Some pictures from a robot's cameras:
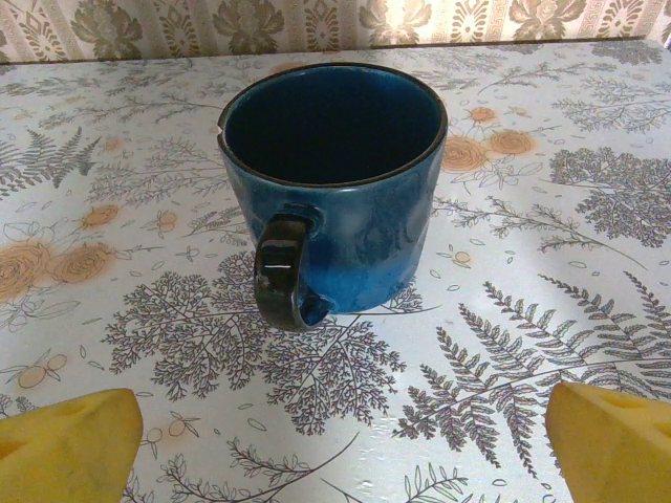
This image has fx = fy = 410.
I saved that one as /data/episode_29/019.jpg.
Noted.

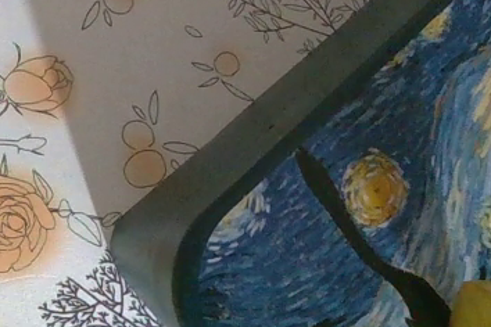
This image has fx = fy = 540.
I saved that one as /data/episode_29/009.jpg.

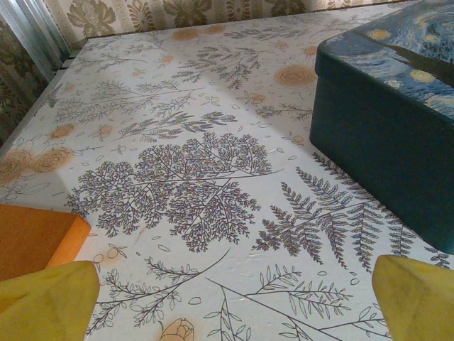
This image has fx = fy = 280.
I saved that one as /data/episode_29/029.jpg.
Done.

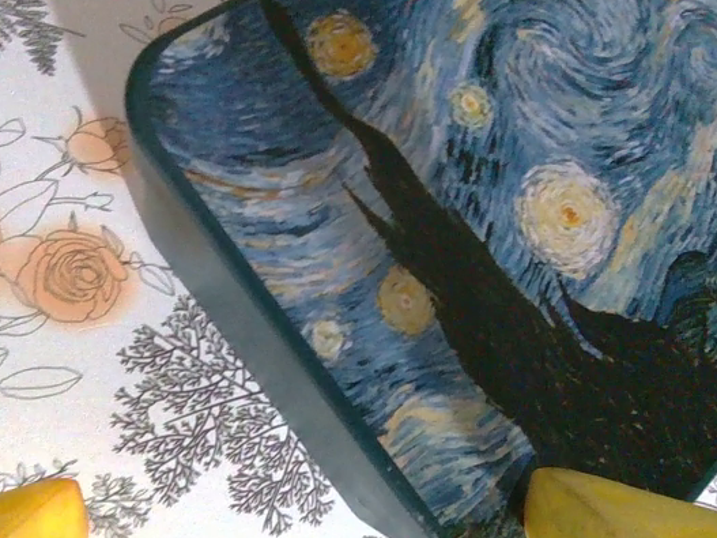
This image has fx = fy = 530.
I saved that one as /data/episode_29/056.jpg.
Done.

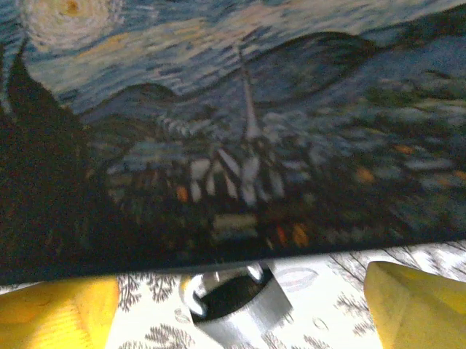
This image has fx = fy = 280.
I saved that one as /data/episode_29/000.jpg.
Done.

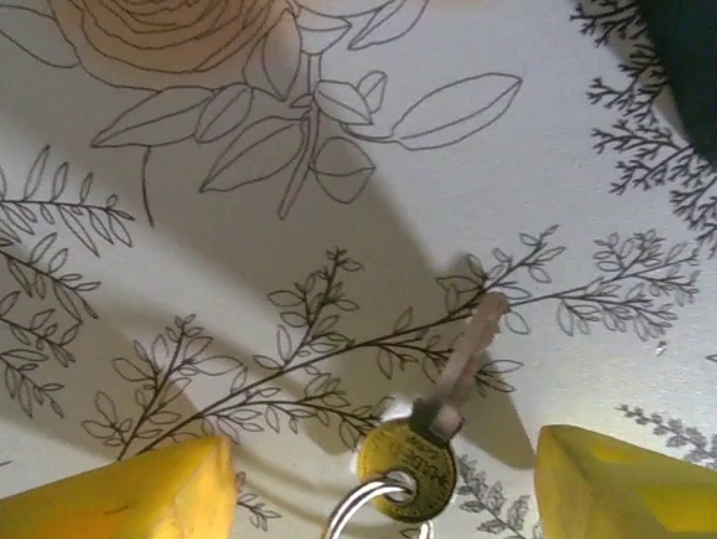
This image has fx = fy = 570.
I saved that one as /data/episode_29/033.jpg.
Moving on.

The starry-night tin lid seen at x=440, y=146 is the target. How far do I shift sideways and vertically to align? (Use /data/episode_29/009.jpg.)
You'd go 0.05 meters right and 0.02 meters up.
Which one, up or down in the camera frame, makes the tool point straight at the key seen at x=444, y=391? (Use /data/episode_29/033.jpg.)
Head up to aim at the key seen at x=444, y=391.
